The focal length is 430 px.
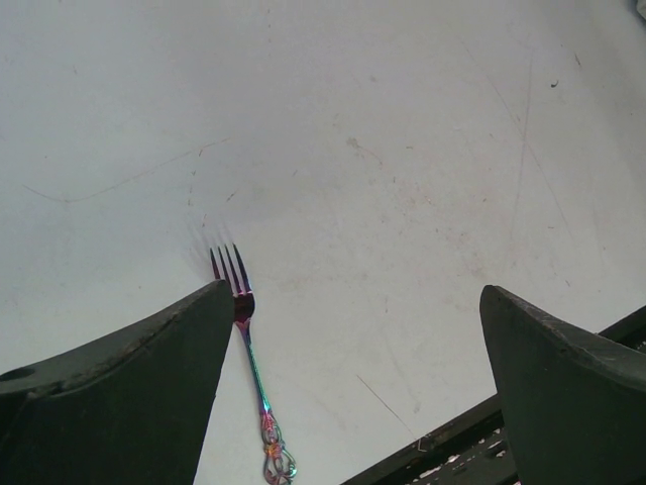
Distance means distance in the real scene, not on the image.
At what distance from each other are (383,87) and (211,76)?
0.162m

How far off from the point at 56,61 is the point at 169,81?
0.307 ft

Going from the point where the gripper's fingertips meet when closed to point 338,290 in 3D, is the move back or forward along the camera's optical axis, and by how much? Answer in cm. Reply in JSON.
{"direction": "forward", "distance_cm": 23.6}

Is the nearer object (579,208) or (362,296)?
(362,296)

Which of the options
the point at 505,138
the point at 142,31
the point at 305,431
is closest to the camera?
the point at 305,431

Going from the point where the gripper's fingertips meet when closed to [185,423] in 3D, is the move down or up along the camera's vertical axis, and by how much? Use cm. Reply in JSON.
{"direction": "down", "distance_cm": 2.9}

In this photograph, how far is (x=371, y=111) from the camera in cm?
41.9

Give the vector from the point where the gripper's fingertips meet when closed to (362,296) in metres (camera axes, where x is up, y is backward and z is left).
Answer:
(-0.030, -0.237, -0.025)

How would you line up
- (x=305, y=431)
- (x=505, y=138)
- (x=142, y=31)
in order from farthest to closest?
(x=505, y=138) → (x=142, y=31) → (x=305, y=431)

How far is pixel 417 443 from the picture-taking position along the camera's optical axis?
369 millimetres

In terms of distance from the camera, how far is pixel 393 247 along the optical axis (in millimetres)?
398

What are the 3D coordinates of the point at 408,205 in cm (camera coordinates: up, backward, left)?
(3.5, -40.7, -8.1)

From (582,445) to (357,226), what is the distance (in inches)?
12.76

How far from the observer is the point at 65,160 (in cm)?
37.8

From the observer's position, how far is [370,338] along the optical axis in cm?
38.0

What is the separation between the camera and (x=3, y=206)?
36.6 cm

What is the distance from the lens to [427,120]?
0.425 meters

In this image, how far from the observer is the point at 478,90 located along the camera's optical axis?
0.439 metres

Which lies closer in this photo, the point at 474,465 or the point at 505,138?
the point at 474,465

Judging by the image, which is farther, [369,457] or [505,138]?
[505,138]

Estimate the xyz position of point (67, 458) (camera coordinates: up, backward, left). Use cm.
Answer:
(-3.4, -7.1, 4.0)

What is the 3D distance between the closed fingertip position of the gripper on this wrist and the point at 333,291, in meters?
0.236

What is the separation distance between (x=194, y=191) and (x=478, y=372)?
0.990 feet

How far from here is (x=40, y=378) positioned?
0.249ft

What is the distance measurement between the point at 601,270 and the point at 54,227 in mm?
505

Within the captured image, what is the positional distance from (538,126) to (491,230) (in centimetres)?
13.1

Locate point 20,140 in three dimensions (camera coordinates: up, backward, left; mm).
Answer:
(84, -377, 248)
